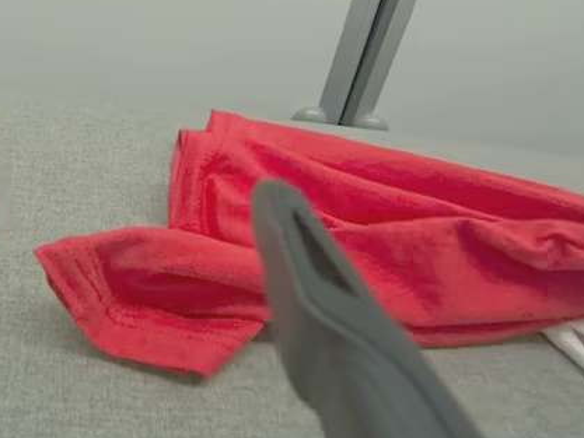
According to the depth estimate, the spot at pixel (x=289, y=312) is 3 inches from the camera.
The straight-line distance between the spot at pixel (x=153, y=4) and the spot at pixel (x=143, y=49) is 2 inches.
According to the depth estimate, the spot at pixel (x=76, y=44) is 27 inches from the camera.
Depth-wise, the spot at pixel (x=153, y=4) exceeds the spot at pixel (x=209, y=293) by 16 inches.
